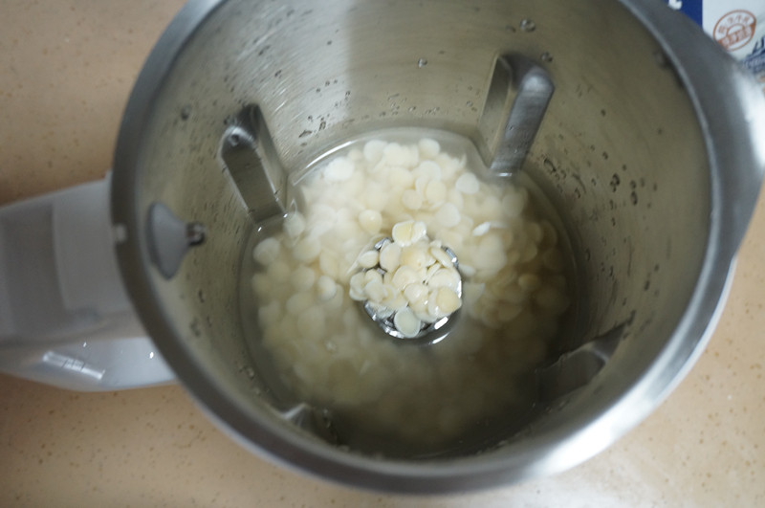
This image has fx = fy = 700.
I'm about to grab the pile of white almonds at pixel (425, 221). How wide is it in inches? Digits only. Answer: 4.7
